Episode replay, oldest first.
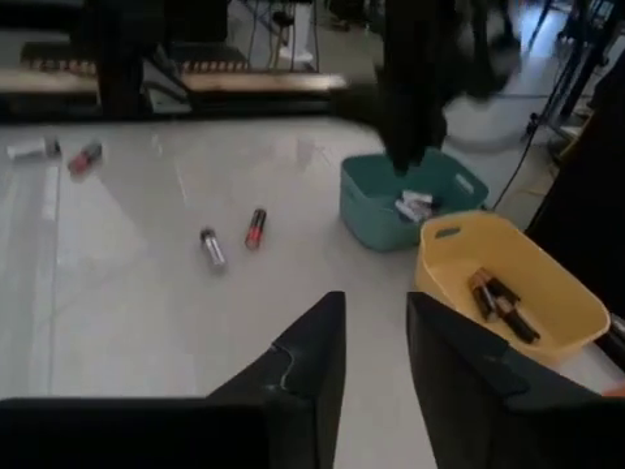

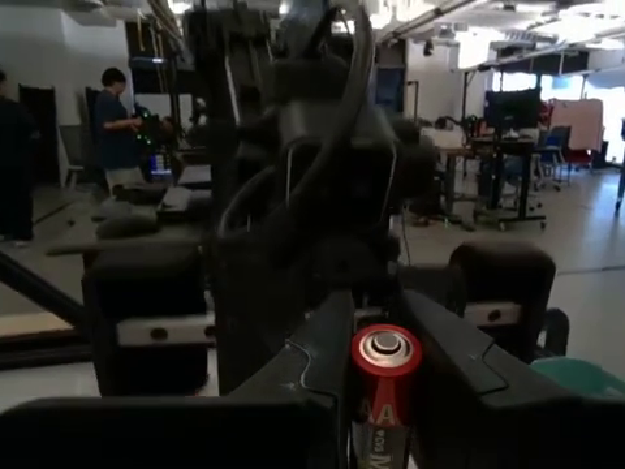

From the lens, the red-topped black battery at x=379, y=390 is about 7.6 cm away.
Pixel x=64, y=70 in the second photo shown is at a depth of 537.7 cm.
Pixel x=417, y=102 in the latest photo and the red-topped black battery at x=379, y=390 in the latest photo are 595.0 cm apart.
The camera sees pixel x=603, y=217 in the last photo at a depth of 476.1 cm.
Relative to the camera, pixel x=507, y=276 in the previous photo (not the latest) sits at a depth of 39.8 cm.
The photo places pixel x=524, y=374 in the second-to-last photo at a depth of 6.1 cm.
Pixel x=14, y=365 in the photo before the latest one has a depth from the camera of 29.6 cm.
